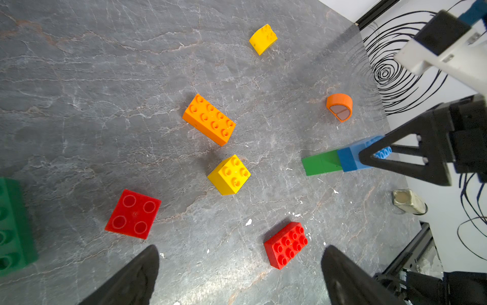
Question: find the forward offset of the red square @ (132,217) from the fingertips along the gripper's axis
Answer in a sentence.
Answer: The red square @ (132,217) is 4.1cm ahead.

Question: Euclidean distance, fingertips → the green brick @ (322,163)? Answer in a sentence.
Answer: I'd put it at 23.6cm.

Question: Which way, and how far, should the hand shift sideways to be centered on the red square @ (132,217)? Tell me briefly.
Answer: Just about 9.0cm left.

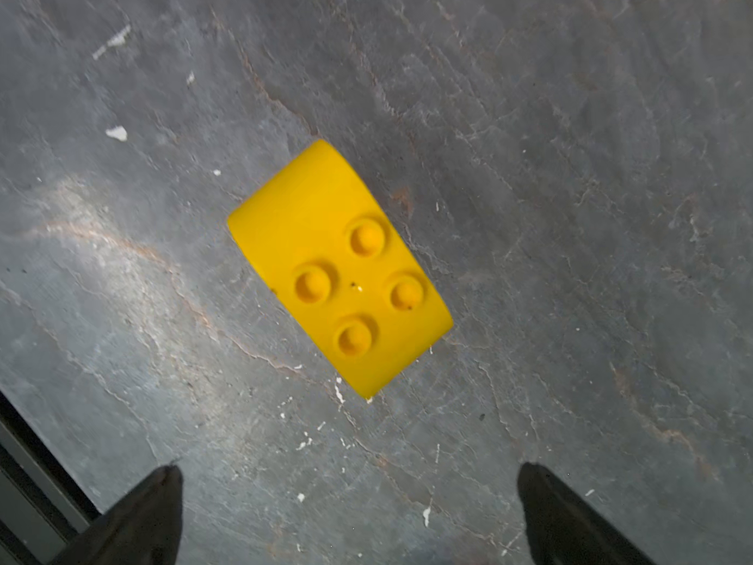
Question: find the forward offset of the yellow rounded-top lego brick @ (314,233) from the fingertips along the gripper's axis
Answer in a sentence.
Answer: The yellow rounded-top lego brick @ (314,233) is 2.0cm ahead.

Question: Which way, and how far, should the hand shift sideways to be centered on the yellow rounded-top lego brick @ (314,233)? Tell me briefly.
Answer: Just about 1.0cm left.

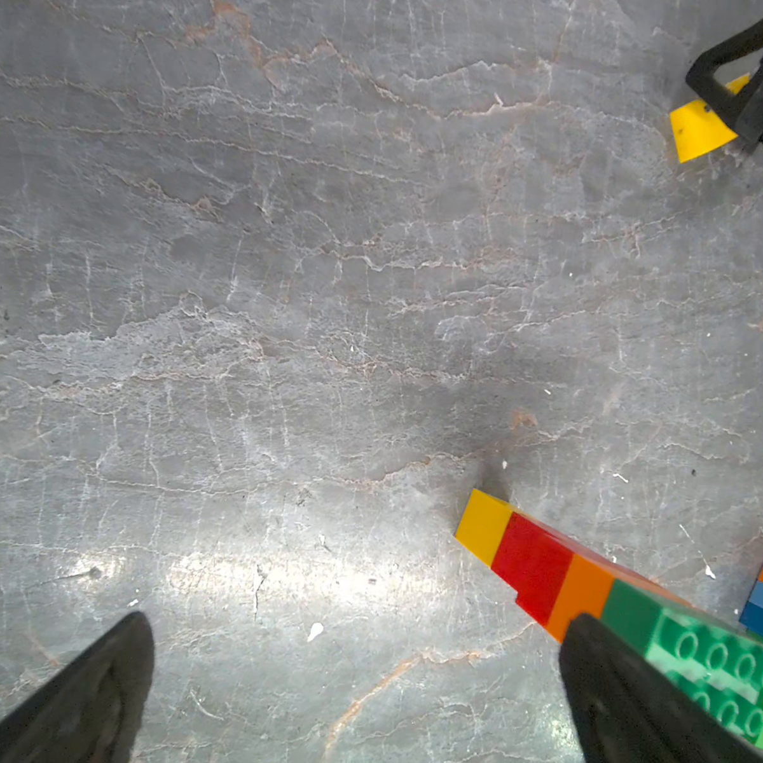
Question: find the forward offset of the yellow brick @ (486,517) from the fingertips along the gripper's axis
Answer in a sentence.
Answer: The yellow brick @ (486,517) is 12.5cm ahead.

Question: Which way, and how far, should the hand shift sideways to be centered on the yellow brick @ (486,517)? Tell me briefly.
Answer: Just about 7.3cm right.

